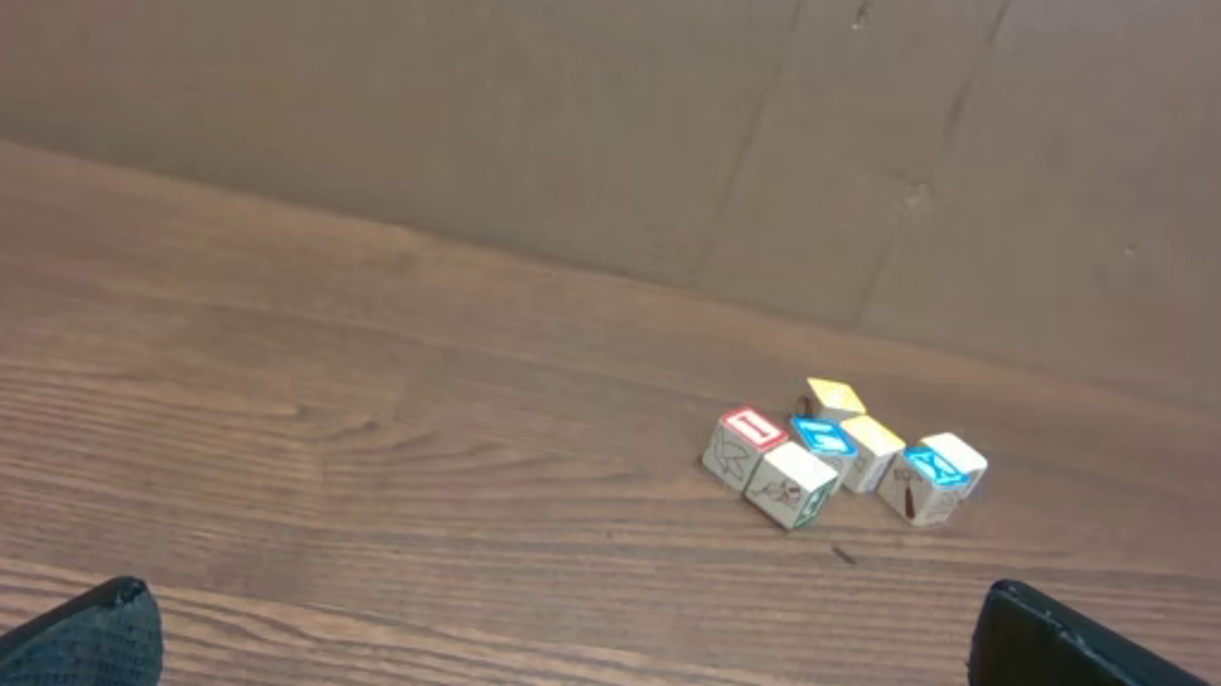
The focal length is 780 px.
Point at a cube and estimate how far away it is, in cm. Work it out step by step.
Position in the image: (878, 443)
Edge pixels: (873, 419), (873, 491)
Size in the image = 491 - 419 = 72 px
Actual size: about 4.1 cm
Depth = focal length * actual size / size in the image = 780 * 4.1 / 72 = 44.4 cm
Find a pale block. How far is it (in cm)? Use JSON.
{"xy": [947, 443], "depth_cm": 45.7}
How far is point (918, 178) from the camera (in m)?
0.600
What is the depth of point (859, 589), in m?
0.375
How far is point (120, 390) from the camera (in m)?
0.366
